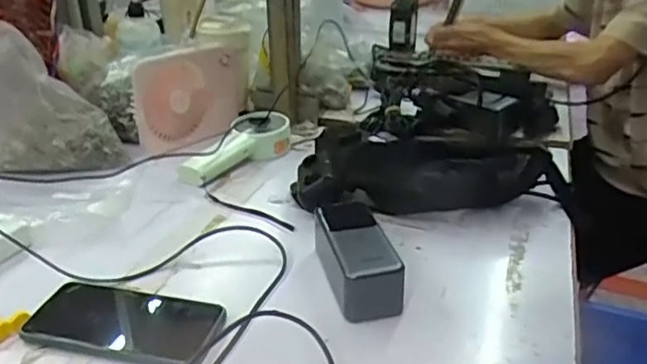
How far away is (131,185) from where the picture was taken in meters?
0.763

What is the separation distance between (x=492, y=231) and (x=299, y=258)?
21.2 cm

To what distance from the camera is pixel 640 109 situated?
1168mm

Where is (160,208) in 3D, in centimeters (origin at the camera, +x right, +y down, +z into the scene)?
(-19.0, 3.1, 72.8)

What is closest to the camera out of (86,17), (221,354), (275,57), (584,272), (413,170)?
(221,354)

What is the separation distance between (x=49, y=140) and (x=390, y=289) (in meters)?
0.498

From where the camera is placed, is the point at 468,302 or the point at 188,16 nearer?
the point at 468,302

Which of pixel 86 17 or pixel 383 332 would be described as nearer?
pixel 383 332

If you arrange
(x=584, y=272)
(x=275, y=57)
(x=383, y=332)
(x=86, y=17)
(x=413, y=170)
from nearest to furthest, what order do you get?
(x=383, y=332)
(x=413, y=170)
(x=275, y=57)
(x=86, y=17)
(x=584, y=272)

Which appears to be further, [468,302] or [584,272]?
[584,272]

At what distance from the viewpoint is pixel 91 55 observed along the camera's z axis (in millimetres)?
956

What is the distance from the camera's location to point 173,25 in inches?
42.69

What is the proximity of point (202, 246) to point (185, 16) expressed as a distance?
564mm

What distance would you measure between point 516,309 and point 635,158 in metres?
0.797

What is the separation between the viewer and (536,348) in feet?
1.676

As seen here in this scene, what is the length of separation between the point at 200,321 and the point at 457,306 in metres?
0.225

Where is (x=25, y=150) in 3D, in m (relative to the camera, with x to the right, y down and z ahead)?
(-0.371, -0.040, 0.772)

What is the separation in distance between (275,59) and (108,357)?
51.3cm

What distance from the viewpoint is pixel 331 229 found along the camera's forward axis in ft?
1.897

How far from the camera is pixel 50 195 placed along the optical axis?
0.718 meters

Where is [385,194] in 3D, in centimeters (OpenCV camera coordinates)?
(7.0, 1.4, 69.2)

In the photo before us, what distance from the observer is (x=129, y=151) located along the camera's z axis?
848 millimetres

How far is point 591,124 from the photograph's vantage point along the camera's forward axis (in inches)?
51.07
